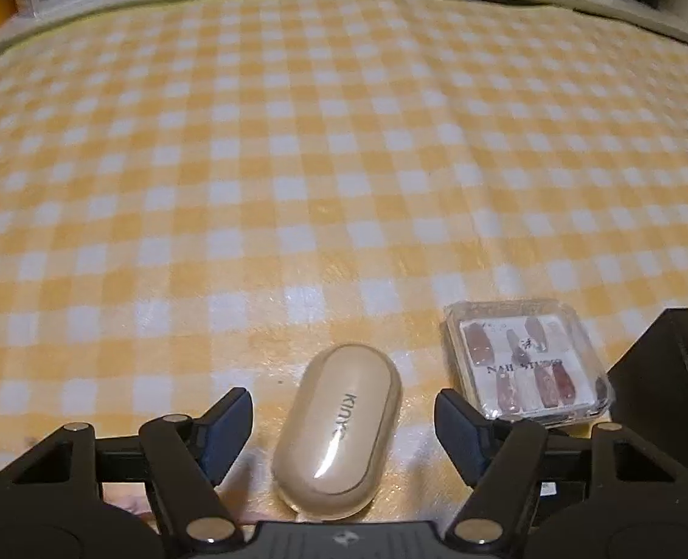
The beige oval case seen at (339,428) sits 16 cm from the camera.
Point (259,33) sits 37 cm from the camera.
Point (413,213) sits 27 cm from the camera.
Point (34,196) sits 25 cm from the camera.
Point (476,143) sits 31 cm from the camera.
